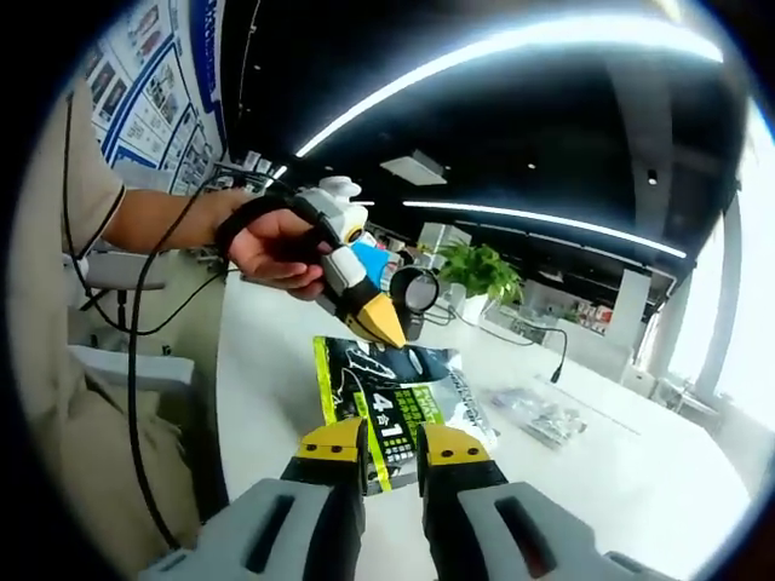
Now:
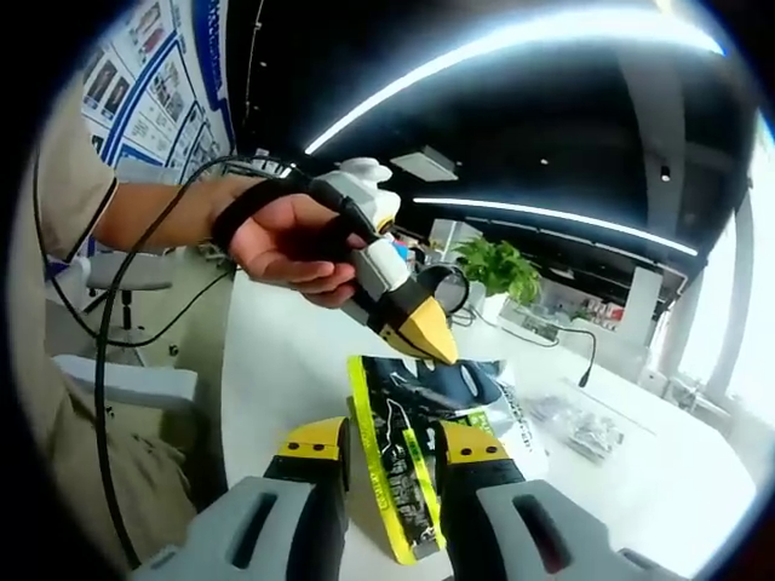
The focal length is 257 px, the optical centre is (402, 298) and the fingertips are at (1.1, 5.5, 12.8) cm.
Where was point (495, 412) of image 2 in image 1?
[440, 389]
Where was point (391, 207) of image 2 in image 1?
[359, 219]
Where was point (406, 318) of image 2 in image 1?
[360, 309]
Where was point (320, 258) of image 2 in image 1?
[297, 260]
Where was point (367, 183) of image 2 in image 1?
[339, 199]
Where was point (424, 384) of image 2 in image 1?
[374, 361]
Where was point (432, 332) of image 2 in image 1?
[382, 320]
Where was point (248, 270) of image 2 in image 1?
[243, 269]
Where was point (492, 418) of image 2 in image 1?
[436, 394]
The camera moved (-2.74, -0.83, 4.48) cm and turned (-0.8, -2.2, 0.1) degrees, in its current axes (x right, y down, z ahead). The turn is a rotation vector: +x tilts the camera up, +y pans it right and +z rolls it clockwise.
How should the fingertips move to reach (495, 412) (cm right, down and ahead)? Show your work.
Same point in image 1: (440, 389)
Lens distortion: too large to triangulate
Estimated depth ≈ 16.9 cm
Right of the camera ≈ 6.9 cm
Down from the camera ≈ 8.5 cm
From the fingertips = (right, down, depth) - fingertips = (6.9, 8.5, 16.9) - (1.1, 5.5, 12.8) = (5.8, 3.0, 4.1) cm
Between the fingers? no
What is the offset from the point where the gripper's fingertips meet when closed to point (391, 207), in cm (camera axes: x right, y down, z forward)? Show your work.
Same point in image 1: (359, 219)
Lens distortion: too large to triangulate
Estimated depth ≈ 22.2 cm
Right of the camera ≈ -1.0 cm
Down from the camera ≈ -8.2 cm
From the fingertips = (right, down, depth) - fingertips = (-1.0, -8.2, 22.2) - (1.1, 5.5, 12.8) = (-2.1, -13.7, 9.4) cm
Between the fingers? no
